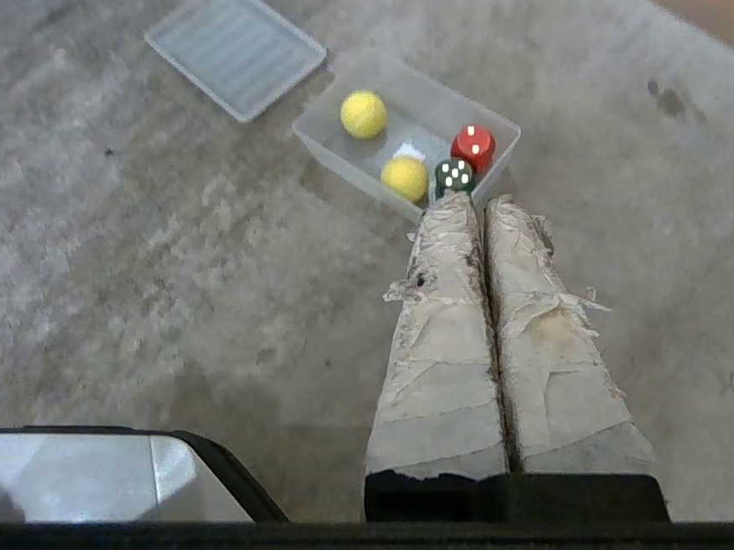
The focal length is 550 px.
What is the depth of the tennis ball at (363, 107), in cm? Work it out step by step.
True size ≈ 7.0 cm
Edges: (363, 90), (363, 138)
Apparent size = 138 - 90 = 48 px
Distance from the camera = focal length * true size / apparent size = 550 * 7.0 / 48 = 80.2 cm
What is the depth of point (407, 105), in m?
0.84
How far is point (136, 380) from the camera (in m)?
0.70
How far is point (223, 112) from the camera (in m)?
0.86
